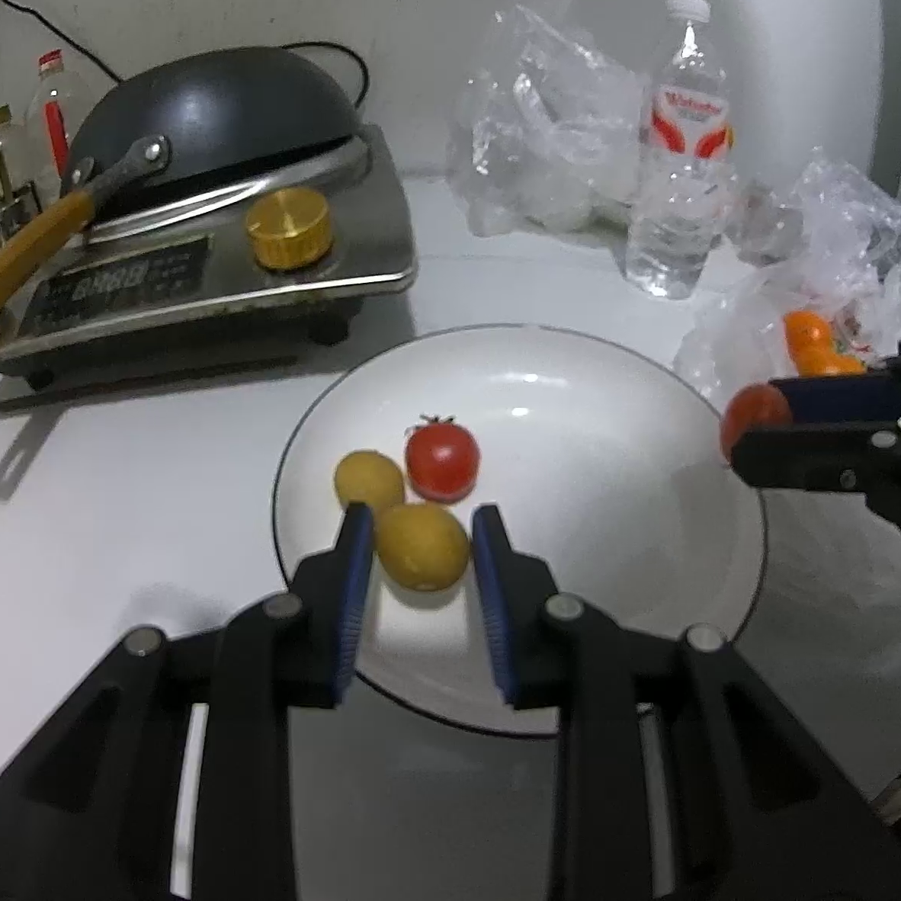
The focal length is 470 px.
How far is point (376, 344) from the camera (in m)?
0.271
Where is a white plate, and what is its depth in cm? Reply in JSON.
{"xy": [614, 521], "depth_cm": 16.4}
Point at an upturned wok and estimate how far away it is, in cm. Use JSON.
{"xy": [216, 115], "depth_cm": 26.7}
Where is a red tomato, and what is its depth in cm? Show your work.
Position in the image: (441, 458)
Edges: (403, 451), (480, 467)
Span in the image = √((480 - 403)² + (467 - 451)²) = 79 px
Actual span ≈ 2.8 cm
Distance from the camera = focal length × actual span / span in the image = 470 × 2.8 / 79 = 16.7 cm
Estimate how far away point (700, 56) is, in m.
0.200
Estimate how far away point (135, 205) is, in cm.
24.9
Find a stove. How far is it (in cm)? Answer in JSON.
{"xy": [238, 277], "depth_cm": 20.1}
